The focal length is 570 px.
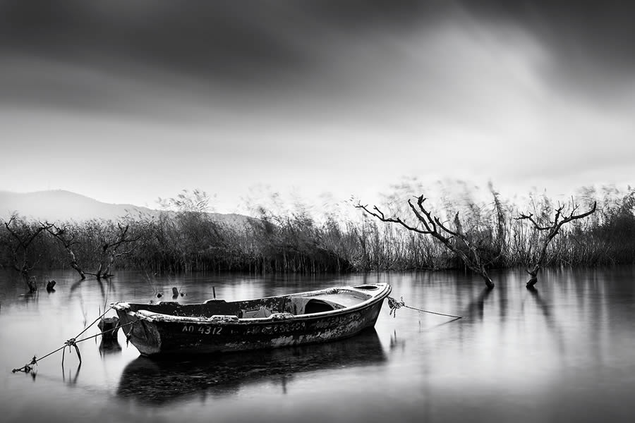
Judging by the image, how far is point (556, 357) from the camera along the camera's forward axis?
688 cm

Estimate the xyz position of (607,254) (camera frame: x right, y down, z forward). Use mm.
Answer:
(10899, 1629, 21250)

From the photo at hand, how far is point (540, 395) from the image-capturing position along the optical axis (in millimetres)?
5250

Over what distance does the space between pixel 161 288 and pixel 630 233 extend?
17.5m

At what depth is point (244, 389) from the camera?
5441 mm

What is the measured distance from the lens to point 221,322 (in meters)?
6.48

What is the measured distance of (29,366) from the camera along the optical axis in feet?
21.6

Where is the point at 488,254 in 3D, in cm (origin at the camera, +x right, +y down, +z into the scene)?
(625, 156, 2067)

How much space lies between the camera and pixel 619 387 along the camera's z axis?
544 centimetres

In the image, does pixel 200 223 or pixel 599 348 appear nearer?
pixel 599 348

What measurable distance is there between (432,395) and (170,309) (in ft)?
12.2

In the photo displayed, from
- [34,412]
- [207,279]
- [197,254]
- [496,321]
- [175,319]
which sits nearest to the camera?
[34,412]

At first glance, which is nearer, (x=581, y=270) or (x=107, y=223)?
(x=581, y=270)

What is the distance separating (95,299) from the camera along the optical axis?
13242mm

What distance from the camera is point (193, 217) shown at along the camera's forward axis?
2447cm

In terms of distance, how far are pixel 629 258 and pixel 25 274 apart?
2085 centimetres

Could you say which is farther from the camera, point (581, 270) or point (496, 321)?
point (581, 270)

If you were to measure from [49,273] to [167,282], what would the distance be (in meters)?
6.52

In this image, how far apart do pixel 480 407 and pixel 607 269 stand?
1706 centimetres

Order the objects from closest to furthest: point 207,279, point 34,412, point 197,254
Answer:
point 34,412, point 207,279, point 197,254

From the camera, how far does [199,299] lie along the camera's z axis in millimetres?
13148

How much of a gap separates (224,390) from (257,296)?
339 inches

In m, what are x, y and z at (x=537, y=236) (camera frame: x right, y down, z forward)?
(7.75, 0.88, 19.89)
